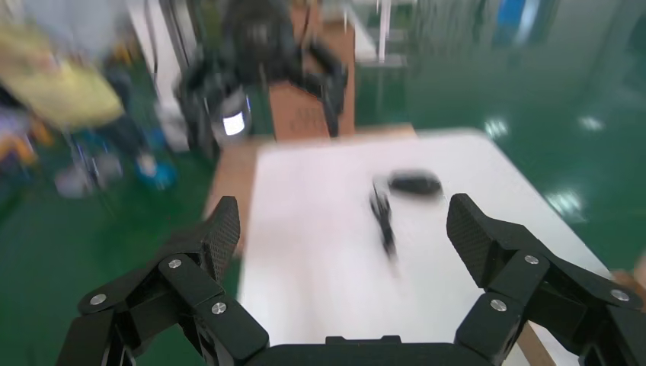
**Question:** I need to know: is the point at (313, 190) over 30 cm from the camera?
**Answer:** yes

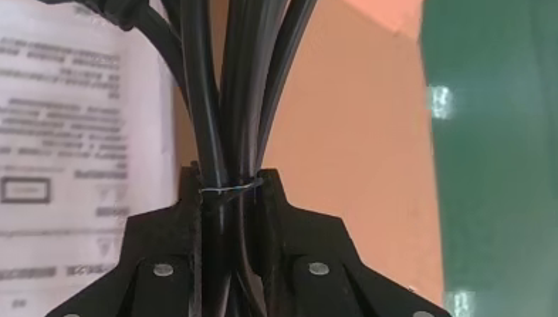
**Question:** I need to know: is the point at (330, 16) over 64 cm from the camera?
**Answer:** no

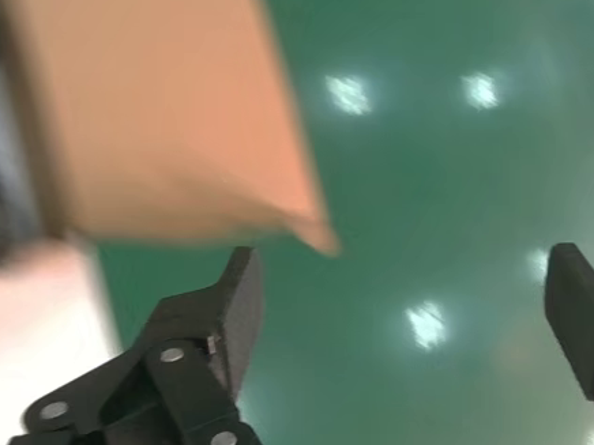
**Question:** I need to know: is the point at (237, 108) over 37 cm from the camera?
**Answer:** yes

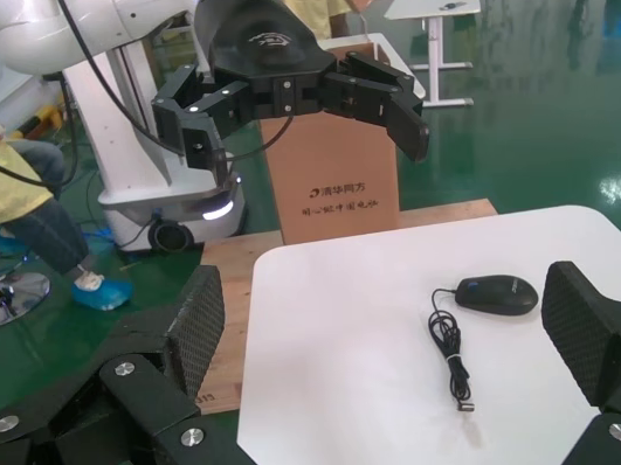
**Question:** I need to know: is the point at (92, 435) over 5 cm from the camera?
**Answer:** yes

